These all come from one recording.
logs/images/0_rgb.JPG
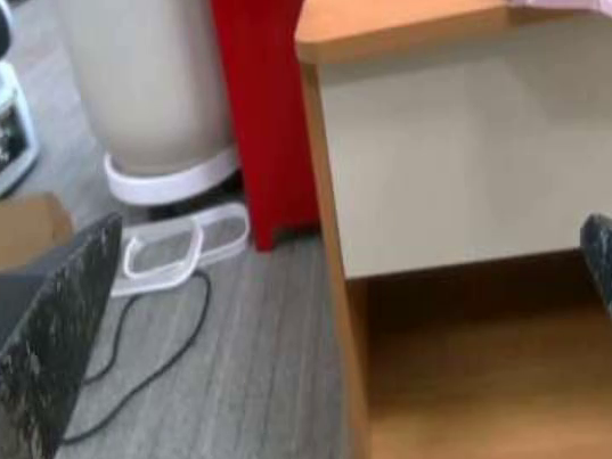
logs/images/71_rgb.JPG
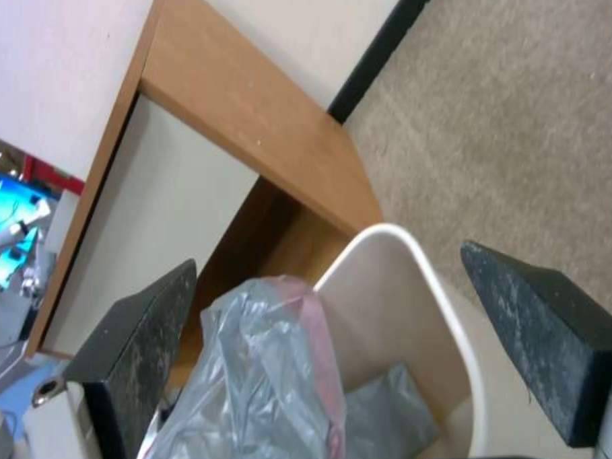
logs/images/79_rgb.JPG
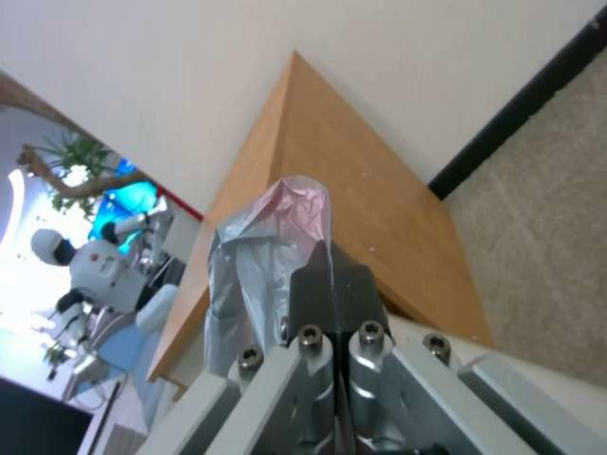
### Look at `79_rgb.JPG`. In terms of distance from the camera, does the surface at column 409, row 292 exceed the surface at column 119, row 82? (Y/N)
N

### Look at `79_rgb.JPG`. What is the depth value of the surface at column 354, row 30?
about 0.568 meters

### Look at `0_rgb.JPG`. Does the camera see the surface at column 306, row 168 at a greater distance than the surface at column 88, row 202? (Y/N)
N

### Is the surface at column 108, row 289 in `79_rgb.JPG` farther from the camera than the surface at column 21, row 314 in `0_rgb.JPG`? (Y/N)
Y

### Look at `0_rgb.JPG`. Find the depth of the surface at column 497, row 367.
about 0.668 meters

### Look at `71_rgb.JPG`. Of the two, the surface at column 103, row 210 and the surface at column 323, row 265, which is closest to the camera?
the surface at column 103, row 210

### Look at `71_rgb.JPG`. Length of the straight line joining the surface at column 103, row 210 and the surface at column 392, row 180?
about 0.479 meters

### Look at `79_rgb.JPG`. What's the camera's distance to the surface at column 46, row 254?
about 1.741 meters

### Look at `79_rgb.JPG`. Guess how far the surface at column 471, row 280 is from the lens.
about 0.597 meters

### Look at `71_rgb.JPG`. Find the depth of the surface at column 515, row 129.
about 0.482 meters

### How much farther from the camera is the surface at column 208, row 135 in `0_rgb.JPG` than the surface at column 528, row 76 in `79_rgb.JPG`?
0.525 meters

